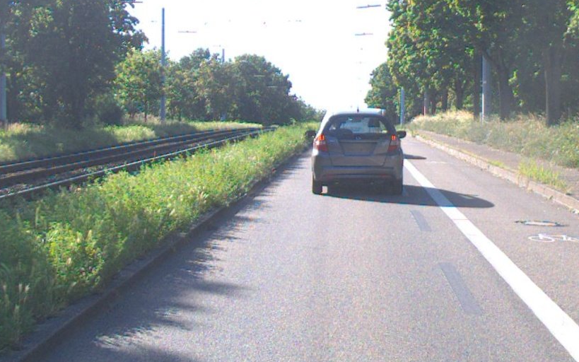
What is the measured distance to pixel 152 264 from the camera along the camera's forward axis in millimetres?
10560

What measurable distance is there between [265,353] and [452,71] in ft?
214

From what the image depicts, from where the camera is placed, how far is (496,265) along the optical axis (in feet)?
36.4

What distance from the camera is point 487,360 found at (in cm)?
703

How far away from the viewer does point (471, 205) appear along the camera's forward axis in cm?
1815

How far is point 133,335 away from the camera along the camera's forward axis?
7850 millimetres

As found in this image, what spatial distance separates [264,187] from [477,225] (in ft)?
24.8

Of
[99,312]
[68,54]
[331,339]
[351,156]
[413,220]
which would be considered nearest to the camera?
[331,339]

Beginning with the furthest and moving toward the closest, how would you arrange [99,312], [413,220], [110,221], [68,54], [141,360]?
1. [68,54]
2. [413,220]
3. [110,221]
4. [99,312]
5. [141,360]

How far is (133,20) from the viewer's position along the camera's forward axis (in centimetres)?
7480

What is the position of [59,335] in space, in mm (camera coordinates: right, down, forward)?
(-1431, 914, 7374)

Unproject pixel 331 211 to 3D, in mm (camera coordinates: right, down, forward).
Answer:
(633, 423, 16930)

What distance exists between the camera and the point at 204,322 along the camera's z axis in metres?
8.28

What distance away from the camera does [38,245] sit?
8.50 meters

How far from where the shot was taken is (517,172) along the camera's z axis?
25.5 metres

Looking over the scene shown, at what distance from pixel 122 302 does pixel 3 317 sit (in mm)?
2416

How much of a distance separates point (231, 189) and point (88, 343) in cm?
897

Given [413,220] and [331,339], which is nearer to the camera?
[331,339]

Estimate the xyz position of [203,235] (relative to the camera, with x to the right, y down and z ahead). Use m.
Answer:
(-1.01, 0.61, 13.83)

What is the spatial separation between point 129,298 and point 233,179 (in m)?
9.77

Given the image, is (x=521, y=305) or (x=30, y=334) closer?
(x=30, y=334)

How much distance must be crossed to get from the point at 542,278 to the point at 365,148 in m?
9.49

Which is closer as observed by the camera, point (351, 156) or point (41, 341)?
point (41, 341)
